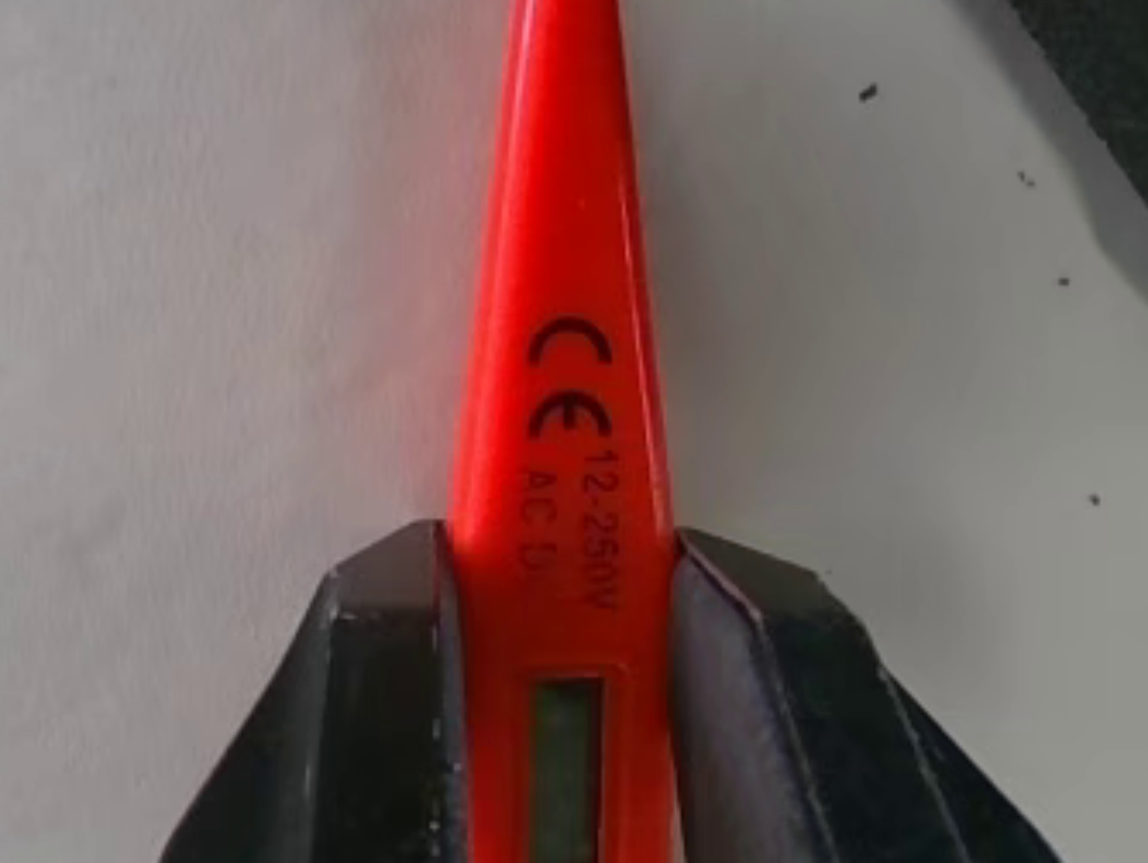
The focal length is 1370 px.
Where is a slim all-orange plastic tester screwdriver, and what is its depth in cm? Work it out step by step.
Pixel: (558, 531)
Endpoints: (457, 482), (663, 478)
Apparent size = √((663 − 457)² + (482 − 478)²) = 206 px
Actual size ≈ 1.4 cm
Distance = focal length × actual size / apparent size = 1370 × 1.4 / 206 = 9.3 cm
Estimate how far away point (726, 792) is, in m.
0.08
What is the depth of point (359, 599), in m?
0.09
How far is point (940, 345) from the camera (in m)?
0.10
